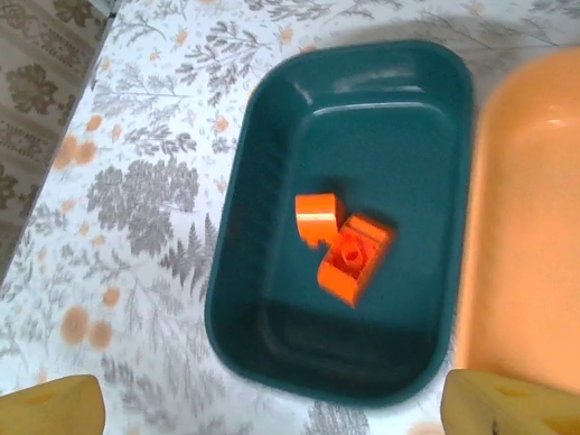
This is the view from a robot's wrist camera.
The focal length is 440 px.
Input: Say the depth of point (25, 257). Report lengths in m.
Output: It's roughly 0.505 m from the lens.
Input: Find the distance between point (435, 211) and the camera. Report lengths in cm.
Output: About 32.5 cm from the camera.
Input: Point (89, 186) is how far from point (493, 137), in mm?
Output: Roughly 417 mm.
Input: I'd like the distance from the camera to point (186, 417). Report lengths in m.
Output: About 0.362 m.
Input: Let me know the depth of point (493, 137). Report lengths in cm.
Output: Close to 29.6 cm.
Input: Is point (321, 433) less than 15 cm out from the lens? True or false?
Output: False.
